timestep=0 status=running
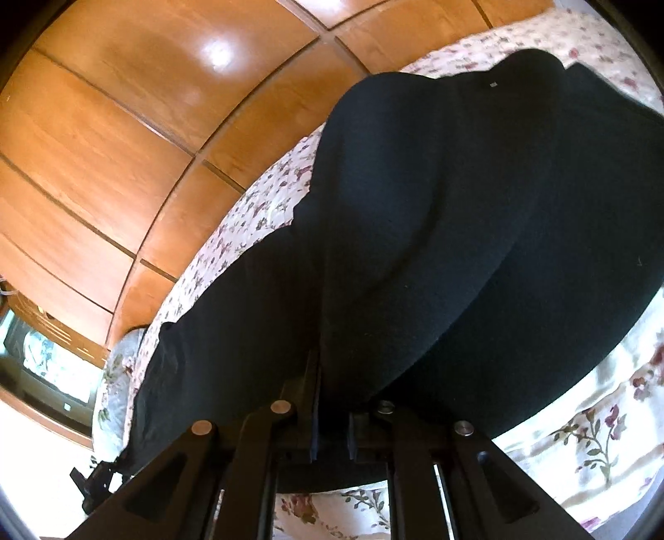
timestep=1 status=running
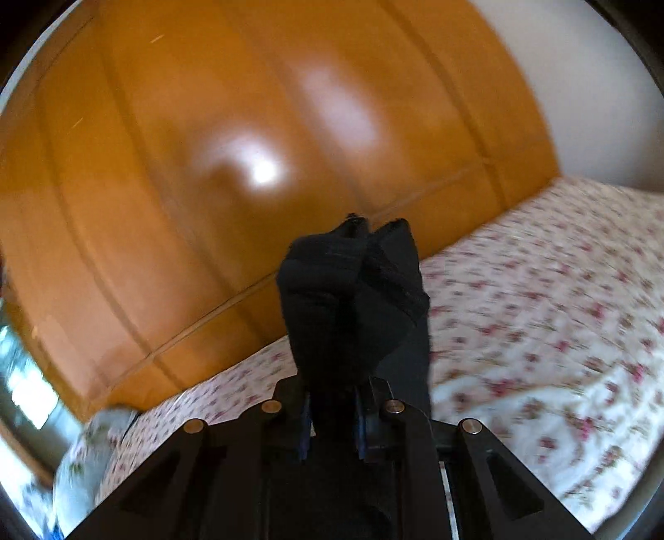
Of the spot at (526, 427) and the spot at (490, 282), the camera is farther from the spot at (490, 282).
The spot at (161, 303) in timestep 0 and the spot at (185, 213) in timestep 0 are 41.1 cm apart.
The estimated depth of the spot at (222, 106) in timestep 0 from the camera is 39.8 cm.
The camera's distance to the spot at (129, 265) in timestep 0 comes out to 64.4 cm.
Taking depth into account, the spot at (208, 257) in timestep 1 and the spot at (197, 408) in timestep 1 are 40.4 cm apart.
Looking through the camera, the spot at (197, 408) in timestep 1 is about 56.1 cm away.
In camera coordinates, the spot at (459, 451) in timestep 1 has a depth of 5.8 cm.
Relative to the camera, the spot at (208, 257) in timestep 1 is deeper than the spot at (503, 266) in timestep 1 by 17.5 cm.
